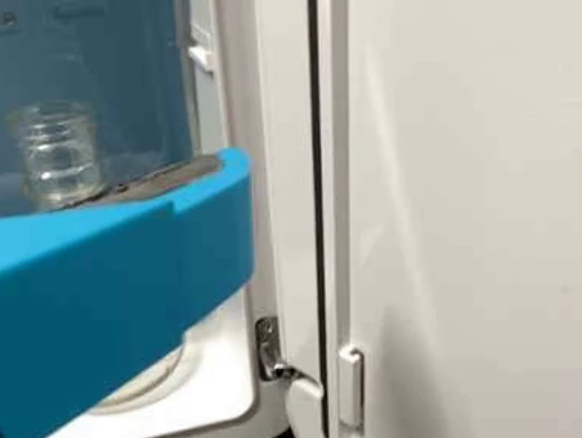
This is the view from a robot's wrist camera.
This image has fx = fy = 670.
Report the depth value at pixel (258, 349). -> 11.5 inches
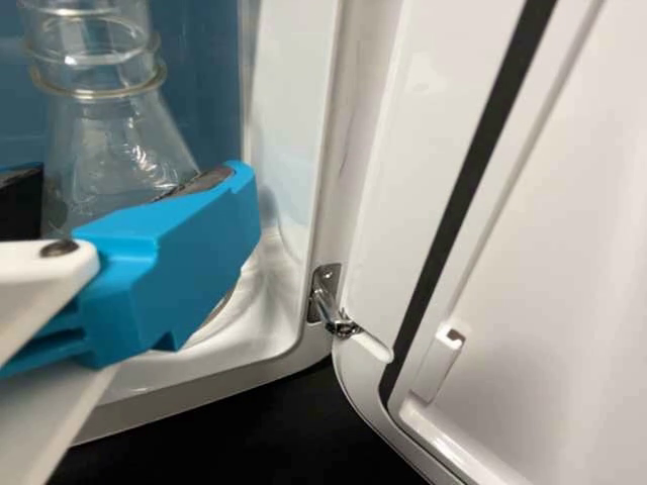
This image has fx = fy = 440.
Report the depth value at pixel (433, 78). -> 4.2 inches
